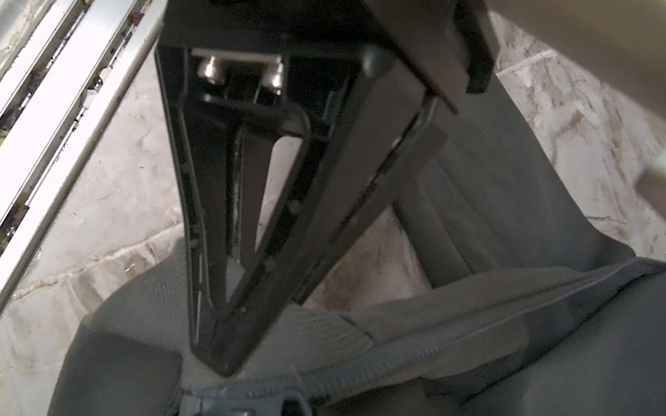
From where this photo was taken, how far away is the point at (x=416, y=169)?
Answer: Approx. 107 millimetres
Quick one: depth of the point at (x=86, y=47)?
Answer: Approx. 233 millimetres
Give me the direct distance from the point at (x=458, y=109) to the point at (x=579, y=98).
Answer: Approx. 374 millimetres
